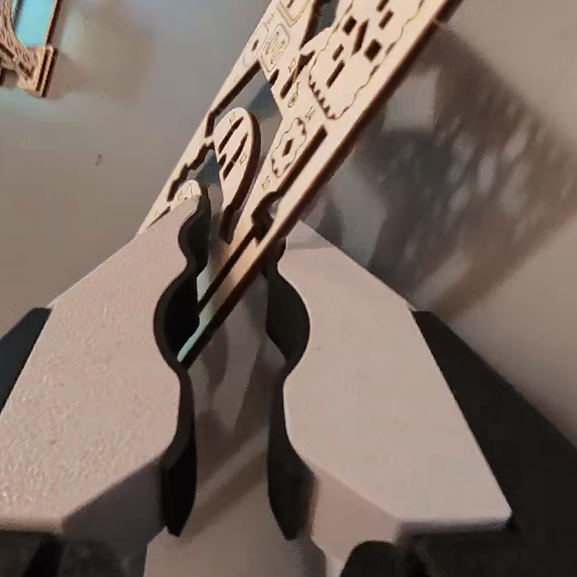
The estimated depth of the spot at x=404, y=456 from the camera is 2.9 inches.
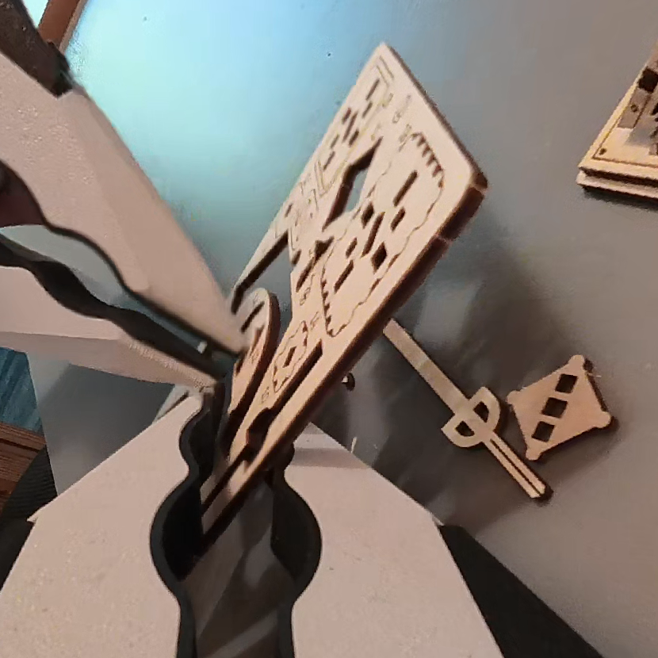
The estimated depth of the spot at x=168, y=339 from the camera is 5.7 inches.
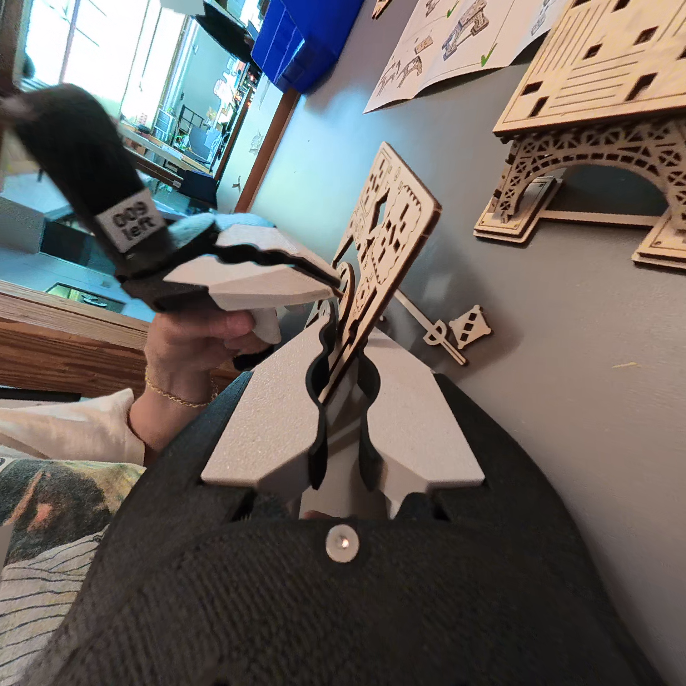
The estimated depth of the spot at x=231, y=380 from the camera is 32.8 inches.
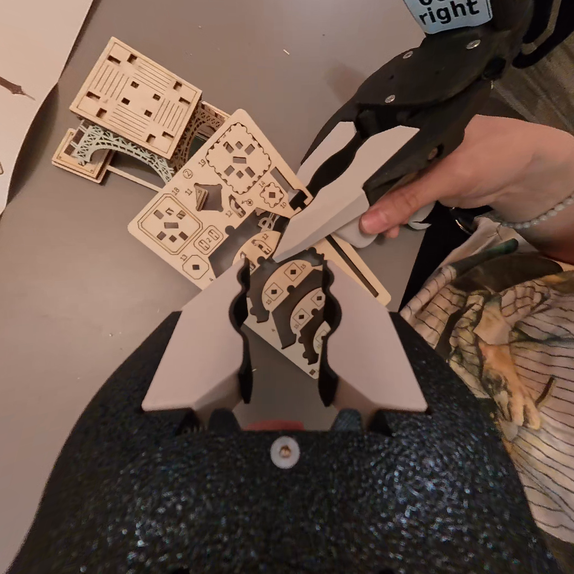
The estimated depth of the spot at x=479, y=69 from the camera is 4.5 inches.
